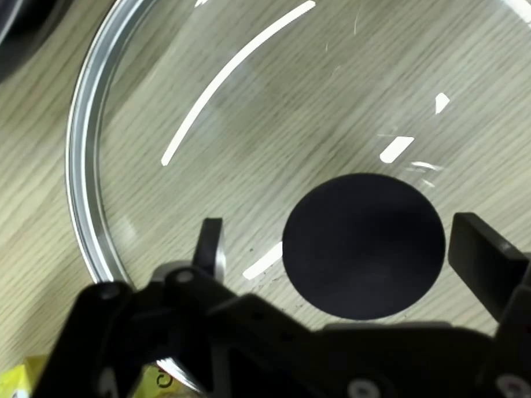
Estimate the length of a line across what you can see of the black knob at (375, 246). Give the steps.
True size ≈ 5.7 cm
Opposite edges: (282, 246), (445, 246)
Apparent size = 445 - 282 = 163 px
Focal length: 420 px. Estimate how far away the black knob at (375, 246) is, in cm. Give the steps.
Depth = focal length · true size / apparent size = 420 · 5.7 / 163 = 14.7 cm
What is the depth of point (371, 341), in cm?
8.9
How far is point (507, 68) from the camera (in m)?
0.19
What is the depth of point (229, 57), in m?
0.20
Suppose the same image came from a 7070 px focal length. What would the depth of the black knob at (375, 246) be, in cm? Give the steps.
Depth = focal length · true size / apparent size = 7070 · 5.7 / 163 = 247.2 cm
